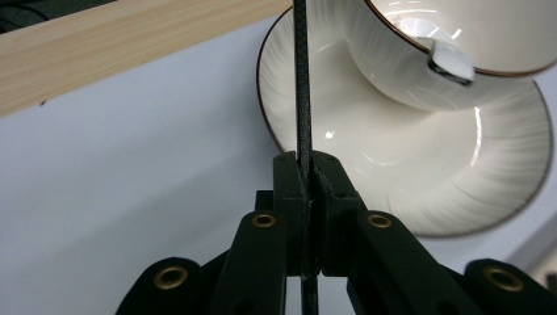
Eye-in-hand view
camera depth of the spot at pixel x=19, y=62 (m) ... 0.207
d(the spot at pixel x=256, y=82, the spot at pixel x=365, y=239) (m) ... 0.119
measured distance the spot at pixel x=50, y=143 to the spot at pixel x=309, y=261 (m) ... 0.174
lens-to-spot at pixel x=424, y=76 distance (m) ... 0.135
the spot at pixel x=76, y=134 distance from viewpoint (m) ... 0.174
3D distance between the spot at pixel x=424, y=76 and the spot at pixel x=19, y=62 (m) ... 0.271
